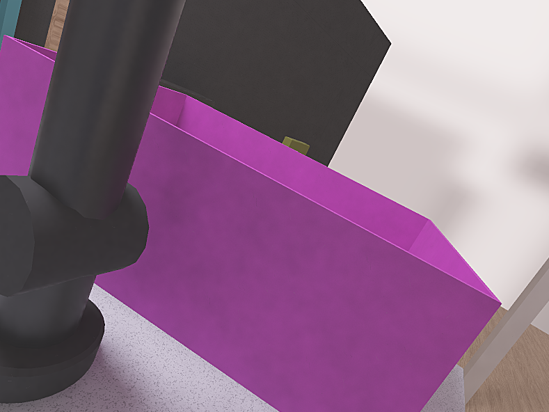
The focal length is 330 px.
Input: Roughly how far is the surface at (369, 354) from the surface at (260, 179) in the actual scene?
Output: 20.0 centimetres.
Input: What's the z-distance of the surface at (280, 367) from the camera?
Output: 35.0 centimetres.
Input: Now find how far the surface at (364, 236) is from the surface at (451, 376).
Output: 45.8 centimetres.
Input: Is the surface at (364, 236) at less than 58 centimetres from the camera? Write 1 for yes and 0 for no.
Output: 1
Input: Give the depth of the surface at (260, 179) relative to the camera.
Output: 32.8 centimetres.
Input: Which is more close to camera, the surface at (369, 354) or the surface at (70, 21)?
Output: The surface at (70, 21).
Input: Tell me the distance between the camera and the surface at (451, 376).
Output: 59.0 centimetres.
